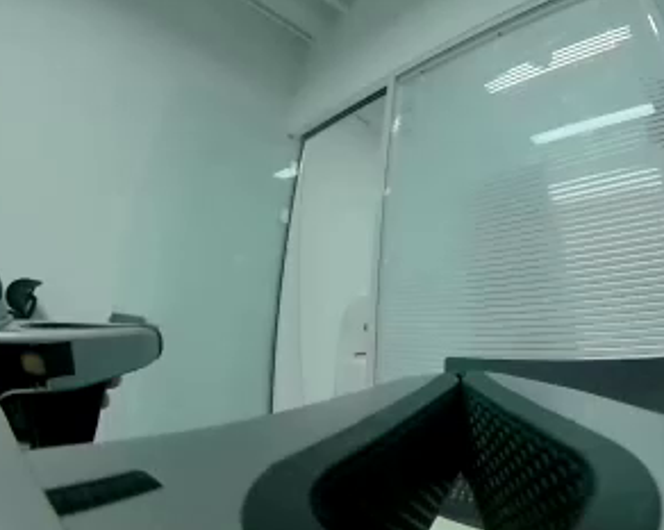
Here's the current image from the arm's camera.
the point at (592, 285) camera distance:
0.740 m
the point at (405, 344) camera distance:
1.270 m
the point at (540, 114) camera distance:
0.928 m
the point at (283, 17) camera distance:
2.386 m
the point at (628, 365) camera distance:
0.601 m
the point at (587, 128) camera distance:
0.780 m
